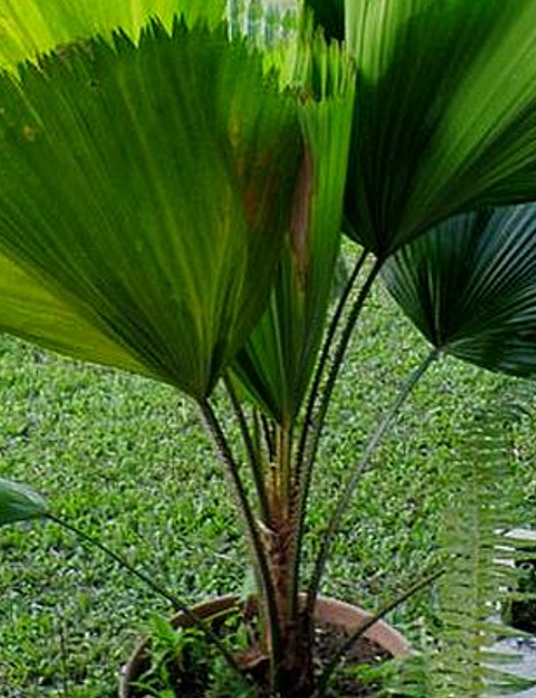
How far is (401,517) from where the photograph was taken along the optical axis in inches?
85.9

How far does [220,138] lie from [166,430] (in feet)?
5.73

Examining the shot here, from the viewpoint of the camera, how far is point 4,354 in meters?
2.86

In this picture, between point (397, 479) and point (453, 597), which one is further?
point (397, 479)

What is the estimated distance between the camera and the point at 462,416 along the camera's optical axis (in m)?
2.53

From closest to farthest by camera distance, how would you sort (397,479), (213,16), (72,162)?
1. (72,162)
2. (213,16)
3. (397,479)

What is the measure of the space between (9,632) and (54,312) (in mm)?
1055

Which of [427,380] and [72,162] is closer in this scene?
[72,162]

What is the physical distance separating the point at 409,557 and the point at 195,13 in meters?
1.33

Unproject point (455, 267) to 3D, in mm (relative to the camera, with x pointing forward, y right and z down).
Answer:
(1224, 189, -83)

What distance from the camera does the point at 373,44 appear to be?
3.09 feet

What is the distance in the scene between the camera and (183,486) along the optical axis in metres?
2.29

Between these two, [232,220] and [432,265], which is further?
[432,265]

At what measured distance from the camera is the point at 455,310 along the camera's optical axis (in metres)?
1.23

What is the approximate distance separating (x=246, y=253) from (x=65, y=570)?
4.22 feet

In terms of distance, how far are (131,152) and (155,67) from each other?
0.07 m

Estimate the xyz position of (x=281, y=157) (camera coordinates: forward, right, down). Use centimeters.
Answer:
(85, 1, -13)

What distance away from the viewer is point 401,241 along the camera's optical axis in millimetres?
1062

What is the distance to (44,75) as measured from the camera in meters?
0.73

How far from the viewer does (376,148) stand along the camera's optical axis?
3.26 feet

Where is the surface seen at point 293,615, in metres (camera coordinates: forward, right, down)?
(1.25, 0.03, 0.27)

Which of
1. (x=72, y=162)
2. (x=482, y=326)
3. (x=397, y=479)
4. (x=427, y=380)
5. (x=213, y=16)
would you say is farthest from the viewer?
(x=427, y=380)

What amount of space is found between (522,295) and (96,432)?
4.68ft
